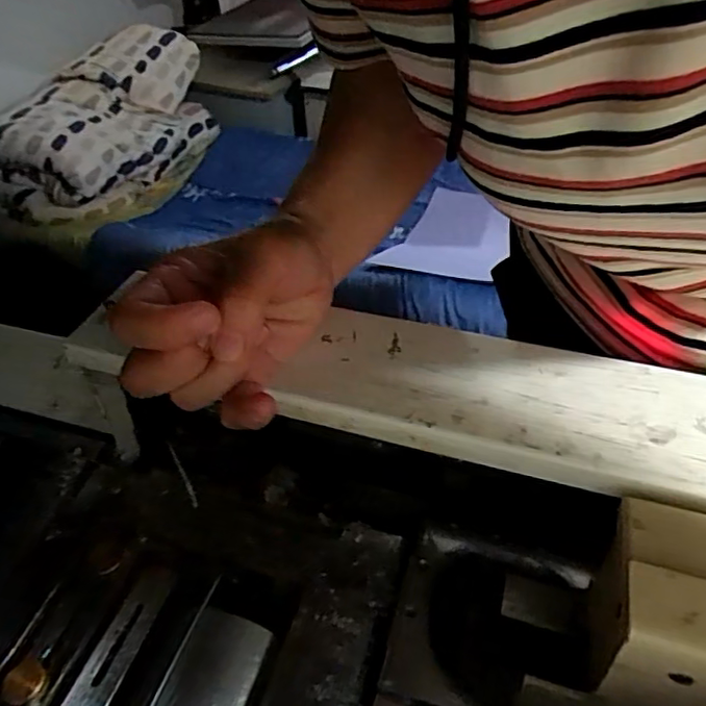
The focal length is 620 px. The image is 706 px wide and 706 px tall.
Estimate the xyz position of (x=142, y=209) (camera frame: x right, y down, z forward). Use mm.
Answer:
(-598, -406, 1721)

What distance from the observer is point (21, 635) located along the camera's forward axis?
33.3 cm

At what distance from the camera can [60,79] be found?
5.375 feet

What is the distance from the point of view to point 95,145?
1465 mm

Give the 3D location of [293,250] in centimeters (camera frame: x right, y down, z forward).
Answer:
(-2.8, -4.9, 29.0)

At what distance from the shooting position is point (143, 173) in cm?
171.6

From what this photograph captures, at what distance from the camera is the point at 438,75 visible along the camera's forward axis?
0.796 feet

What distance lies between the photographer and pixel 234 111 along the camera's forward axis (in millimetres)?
1881

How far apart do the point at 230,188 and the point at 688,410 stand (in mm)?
1638

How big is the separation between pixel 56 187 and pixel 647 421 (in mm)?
1510

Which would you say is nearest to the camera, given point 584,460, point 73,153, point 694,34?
point 694,34

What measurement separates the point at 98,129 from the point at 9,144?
20.6cm

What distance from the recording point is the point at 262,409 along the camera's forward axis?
252 millimetres

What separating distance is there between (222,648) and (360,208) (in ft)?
0.812

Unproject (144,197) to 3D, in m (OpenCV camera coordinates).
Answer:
(-0.595, -0.444, 1.730)

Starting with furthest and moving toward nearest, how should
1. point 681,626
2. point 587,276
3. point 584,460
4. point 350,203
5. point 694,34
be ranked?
point 587,276 > point 350,203 > point 584,460 > point 681,626 > point 694,34

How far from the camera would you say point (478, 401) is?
300mm

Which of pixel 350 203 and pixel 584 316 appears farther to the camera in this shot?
pixel 584 316

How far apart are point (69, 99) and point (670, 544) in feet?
5.797

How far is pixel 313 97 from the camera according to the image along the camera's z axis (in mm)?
1832

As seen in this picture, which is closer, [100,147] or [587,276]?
[587,276]

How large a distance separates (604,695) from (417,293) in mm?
1041
